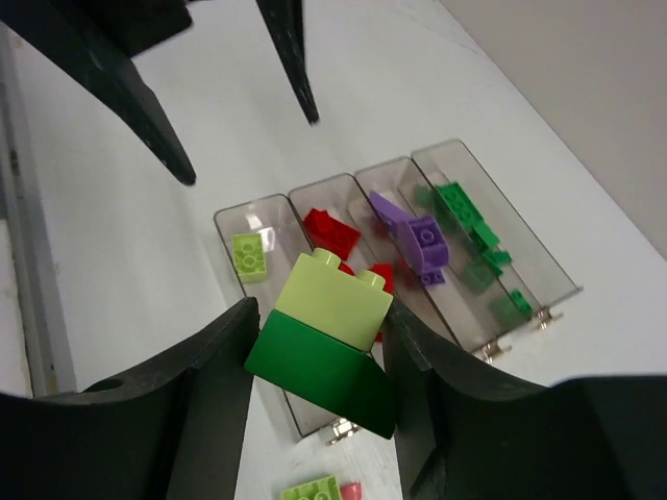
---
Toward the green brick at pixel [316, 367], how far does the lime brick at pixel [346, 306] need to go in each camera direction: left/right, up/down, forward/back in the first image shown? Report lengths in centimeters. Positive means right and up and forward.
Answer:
-0.9, -1.7, -0.5
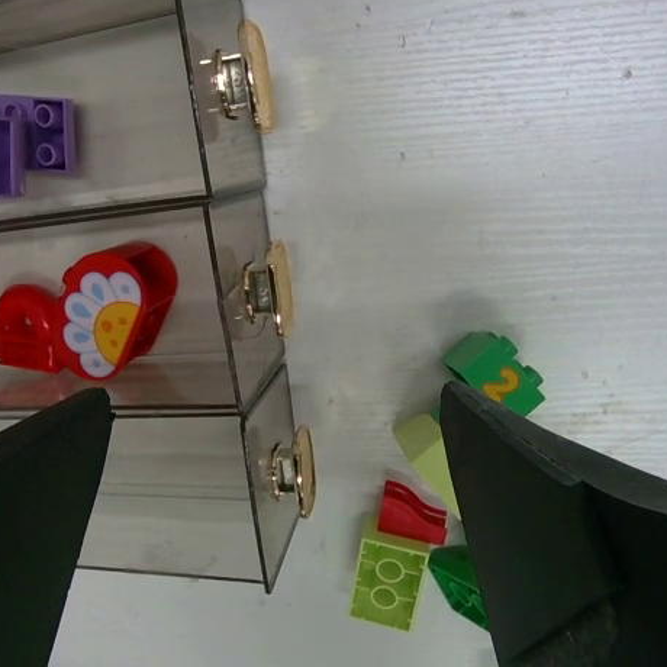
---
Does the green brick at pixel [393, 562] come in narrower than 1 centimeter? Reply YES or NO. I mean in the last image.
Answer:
NO.
